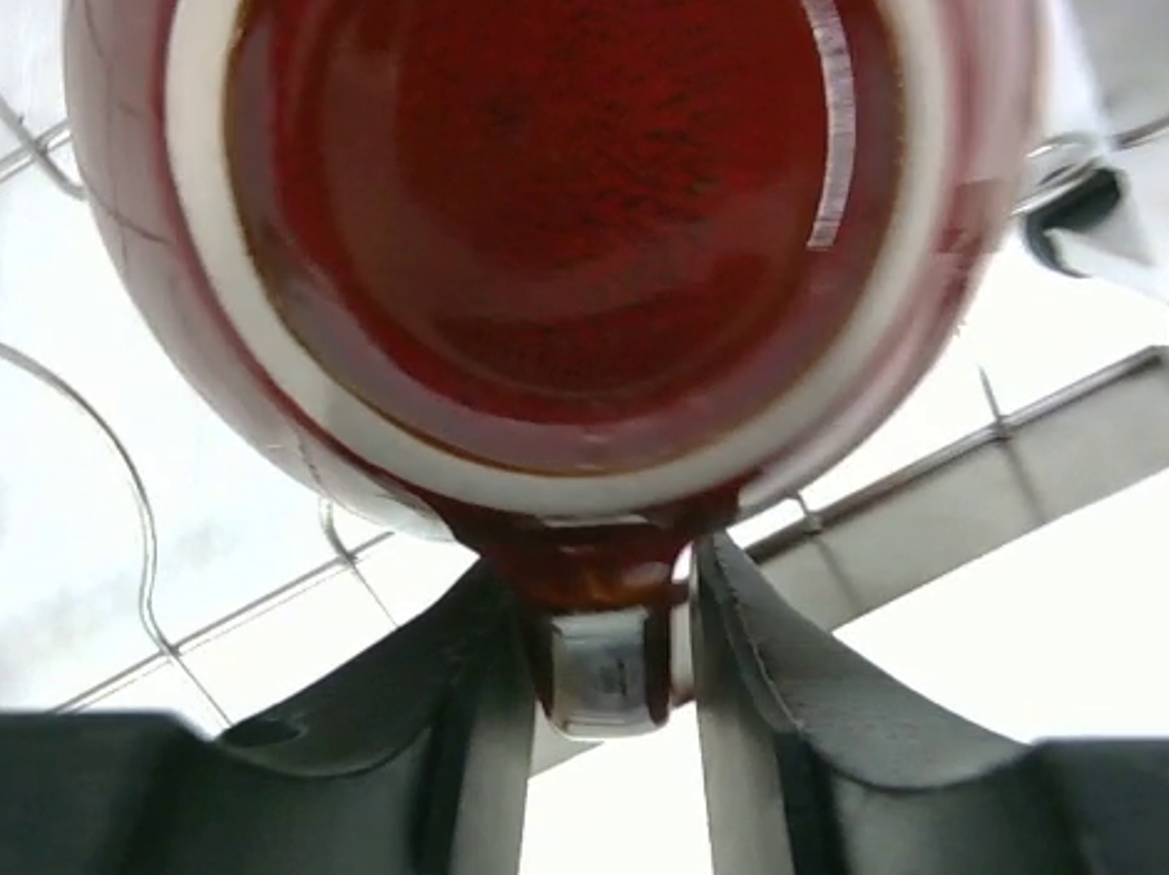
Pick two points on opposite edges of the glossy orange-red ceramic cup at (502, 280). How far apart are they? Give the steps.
Real span: about 8.7 cm
Opposite edges: (128, 280), (971, 280)
Span in the image = 971 - 128 = 843 px
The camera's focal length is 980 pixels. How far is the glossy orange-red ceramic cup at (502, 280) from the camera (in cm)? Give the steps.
Distance = focal length * real span / span in the image = 980 * 8.7 / 843 = 10.1 cm
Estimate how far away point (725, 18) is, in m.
0.089
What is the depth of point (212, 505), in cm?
21.8
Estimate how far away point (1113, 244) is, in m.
0.178
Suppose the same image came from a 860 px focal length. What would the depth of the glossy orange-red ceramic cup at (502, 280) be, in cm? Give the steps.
Distance = focal length * real span / span in the image = 860 * 8.7 / 843 = 8.9 cm
